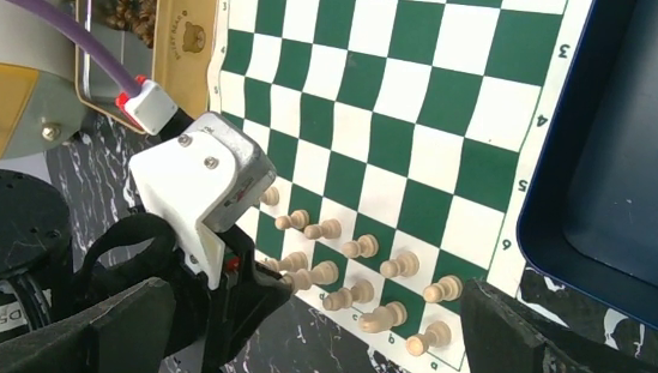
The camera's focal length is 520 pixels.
The point at <499, 221> has a depth from the camera of 12 in.
Measured point to point, the point at <440, 281> and the point at <101, 224> are 22 in apart.
In terms of distance to the camera, between the point at <466, 301> and the point at <101, 224> the larger belongs to the point at <101, 224>.
The point at <382, 320> is at a depth of 13 in.
The real-world distance between the point at <499, 221> and the point at <319, 331> is approximately 8 in.
From the camera's viewpoint, the closer of the point at <440, 281> and the point at <94, 176> is the point at <440, 281>.
